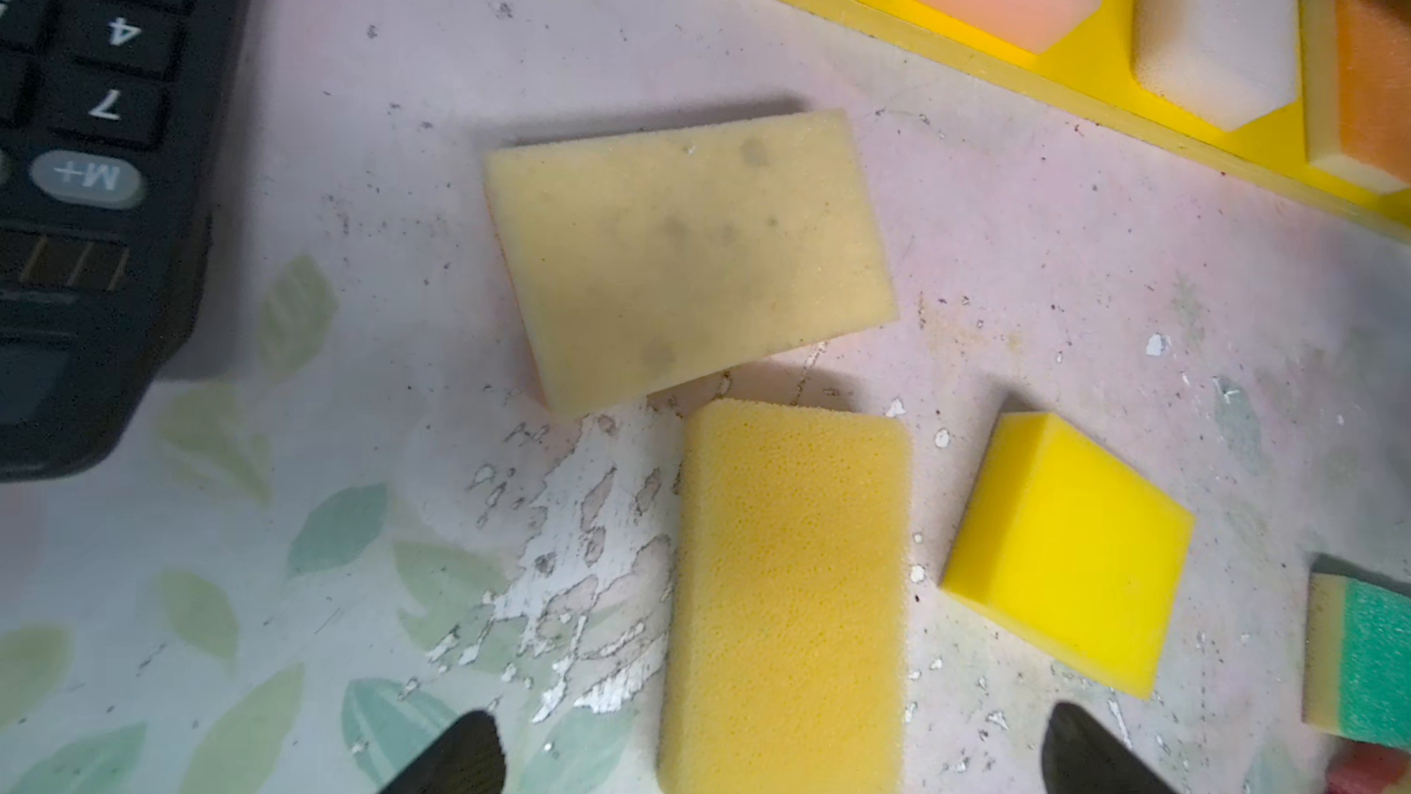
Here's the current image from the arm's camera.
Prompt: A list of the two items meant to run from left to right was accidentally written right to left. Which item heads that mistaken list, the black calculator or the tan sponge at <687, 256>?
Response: The tan sponge

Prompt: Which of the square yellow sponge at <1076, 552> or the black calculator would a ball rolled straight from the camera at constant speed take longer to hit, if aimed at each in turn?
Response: The square yellow sponge

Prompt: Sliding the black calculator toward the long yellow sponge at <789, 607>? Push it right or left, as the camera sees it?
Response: Right

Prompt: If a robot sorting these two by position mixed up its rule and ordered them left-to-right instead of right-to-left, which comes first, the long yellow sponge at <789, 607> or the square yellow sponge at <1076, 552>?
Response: The long yellow sponge

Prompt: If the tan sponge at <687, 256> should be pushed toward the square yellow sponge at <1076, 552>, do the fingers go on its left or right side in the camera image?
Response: Left

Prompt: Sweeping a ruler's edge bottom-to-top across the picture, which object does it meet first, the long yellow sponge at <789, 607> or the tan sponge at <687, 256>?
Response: The long yellow sponge

